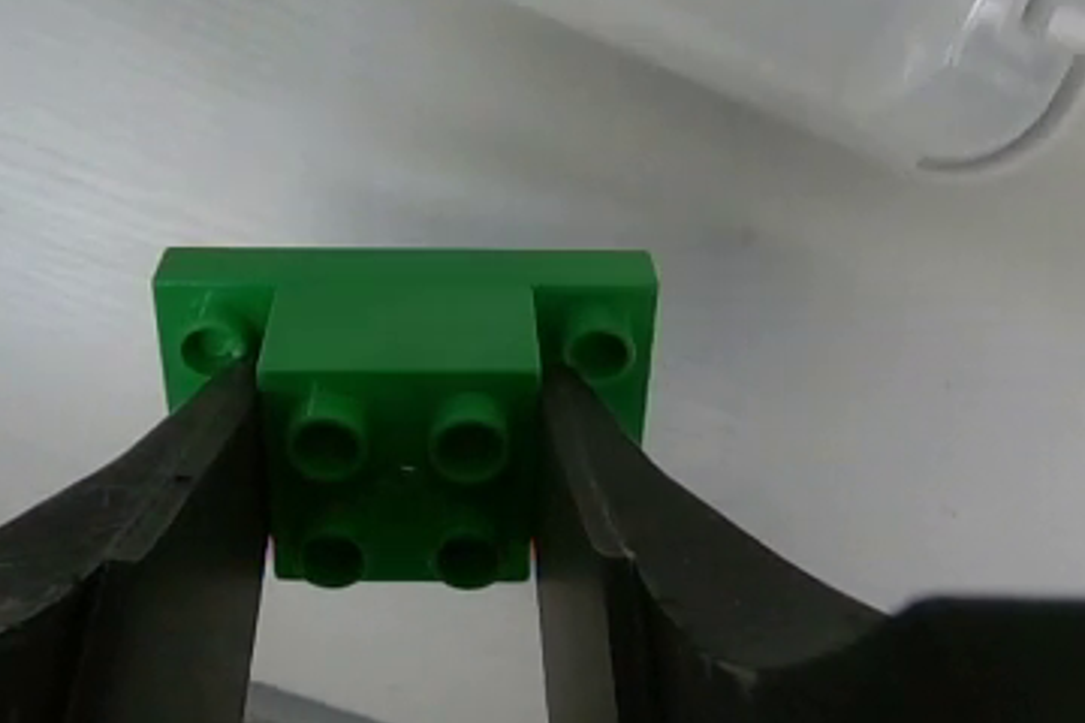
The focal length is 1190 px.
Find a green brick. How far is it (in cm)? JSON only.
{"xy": [405, 359], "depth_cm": 13.2}
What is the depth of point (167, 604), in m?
0.09
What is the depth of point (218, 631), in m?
0.11
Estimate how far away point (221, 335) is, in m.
0.15
